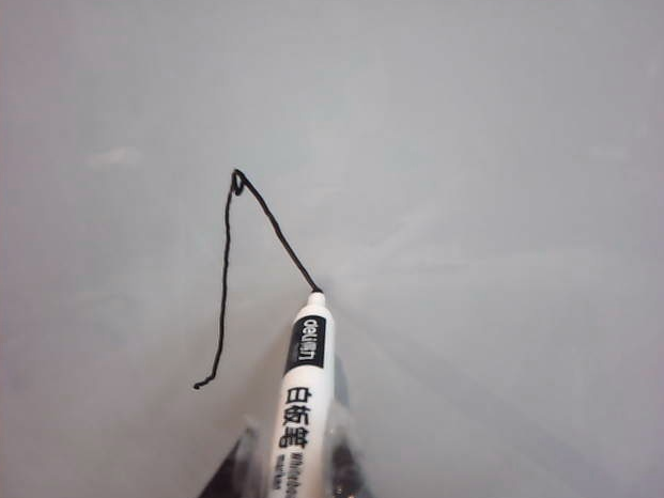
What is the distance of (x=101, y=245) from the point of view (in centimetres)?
21.4

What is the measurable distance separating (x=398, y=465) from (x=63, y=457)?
182mm

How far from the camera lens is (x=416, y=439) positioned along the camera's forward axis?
0.202 metres

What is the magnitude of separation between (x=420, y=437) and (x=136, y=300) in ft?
0.450

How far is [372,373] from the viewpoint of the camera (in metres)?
0.196

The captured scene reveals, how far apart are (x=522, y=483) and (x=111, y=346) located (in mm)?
191

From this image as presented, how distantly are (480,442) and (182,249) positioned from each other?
14.3 cm

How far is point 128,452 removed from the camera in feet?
0.849

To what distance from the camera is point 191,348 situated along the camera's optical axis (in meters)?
0.223

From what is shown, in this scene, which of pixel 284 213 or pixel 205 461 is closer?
pixel 284 213

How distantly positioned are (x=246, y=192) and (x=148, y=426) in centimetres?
14.4

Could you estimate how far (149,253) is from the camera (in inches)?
8.21

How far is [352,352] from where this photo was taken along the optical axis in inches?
7.71

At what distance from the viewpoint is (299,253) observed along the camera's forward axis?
0.613ft

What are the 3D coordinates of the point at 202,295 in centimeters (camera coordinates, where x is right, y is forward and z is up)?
(-5.5, 20.9, -2.0)

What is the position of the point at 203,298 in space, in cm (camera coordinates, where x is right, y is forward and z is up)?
(-5.5, 20.9, -2.1)

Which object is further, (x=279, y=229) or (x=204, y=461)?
(x=204, y=461)

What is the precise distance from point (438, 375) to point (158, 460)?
0.160 meters

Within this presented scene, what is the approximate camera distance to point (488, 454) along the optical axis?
0.193m

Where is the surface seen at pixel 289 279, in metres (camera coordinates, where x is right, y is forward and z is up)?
(-0.017, 0.193, -0.012)

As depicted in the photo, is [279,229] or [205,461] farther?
[205,461]
